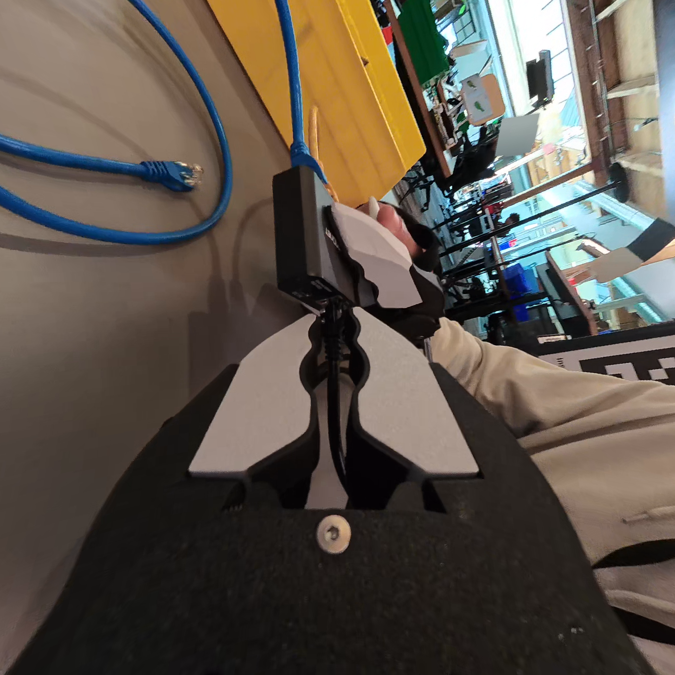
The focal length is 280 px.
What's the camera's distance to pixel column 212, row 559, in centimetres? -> 4.6 cm
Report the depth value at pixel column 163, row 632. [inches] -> 1.5 in
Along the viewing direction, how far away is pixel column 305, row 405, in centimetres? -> 7.9 cm
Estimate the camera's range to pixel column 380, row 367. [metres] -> 0.092 m
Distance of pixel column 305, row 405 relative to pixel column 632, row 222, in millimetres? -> 6658 mm
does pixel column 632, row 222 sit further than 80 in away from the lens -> yes
